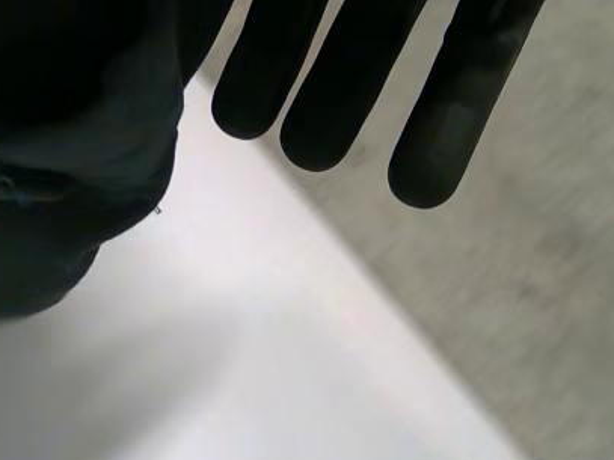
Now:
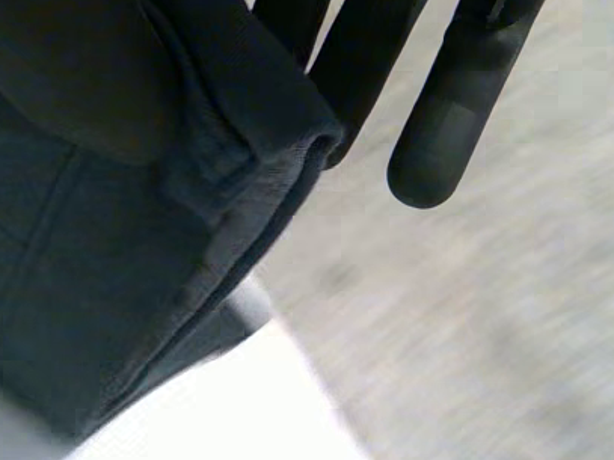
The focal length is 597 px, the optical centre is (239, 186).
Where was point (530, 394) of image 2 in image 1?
[536, 228]
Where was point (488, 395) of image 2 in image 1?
[499, 234]
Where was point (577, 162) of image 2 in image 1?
[564, 14]
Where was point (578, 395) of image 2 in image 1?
[578, 223]
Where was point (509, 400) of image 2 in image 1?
[517, 236]
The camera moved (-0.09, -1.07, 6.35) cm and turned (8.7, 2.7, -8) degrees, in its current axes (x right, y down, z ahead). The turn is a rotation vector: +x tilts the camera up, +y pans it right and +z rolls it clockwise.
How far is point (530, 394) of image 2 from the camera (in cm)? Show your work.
In image 1: (536, 228)
Lens distortion: small
Without the rotation = (536, 228) rotated by (-8.7, -2.7, 8) degrees = (494, 358)
Disparity in x = 494 − 530 = -36 px
Pixels from centre = 494 − 239 = 255 px
Depth = (focal length × move right − pixels from centre × move ahead) / disparity = (597 × (-0.09) − 255 × 6.35) / (-36) = (-53.73 − 1619.25) / (-36) = -1672.98 / (-36) = 46.5 cm
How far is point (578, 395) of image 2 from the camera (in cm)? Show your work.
In image 1: (578, 223)
Lens distortion: small
Without the rotation = (578, 223) rotated by (-8.7, -2.7, 8) degrees = (536, 359)
Disparity in x = 536 − 578 = -42 px
Pixels from centre = 536 − 239 = 297 px
Depth = (focal length × move right − pixels from centre × move ahead) / disparity = (597 × (-0.09) − 297 × 6.35) / (-42) = (-53.73 − 1885.95) / (-42) = -1939.68 / (-42) = 46.2 cm
